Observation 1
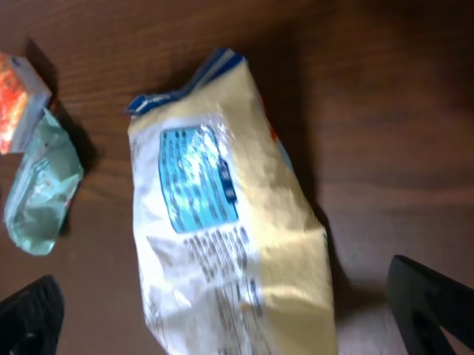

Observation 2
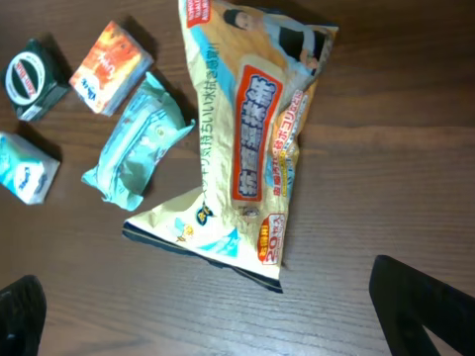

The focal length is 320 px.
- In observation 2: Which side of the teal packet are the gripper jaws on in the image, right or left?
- right
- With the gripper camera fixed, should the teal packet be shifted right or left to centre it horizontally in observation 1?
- right
